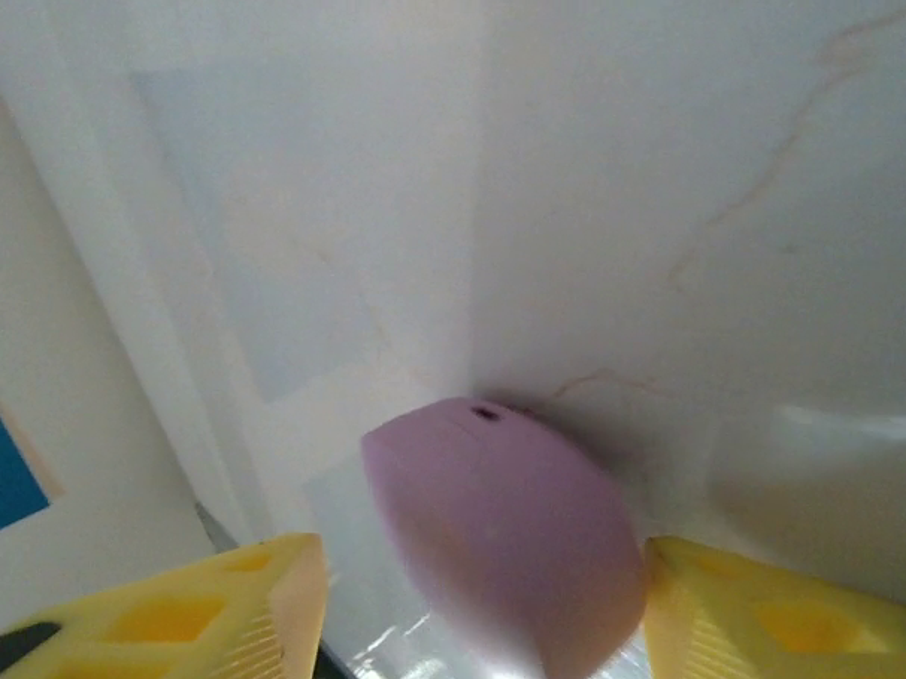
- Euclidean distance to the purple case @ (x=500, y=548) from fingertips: 2 cm.
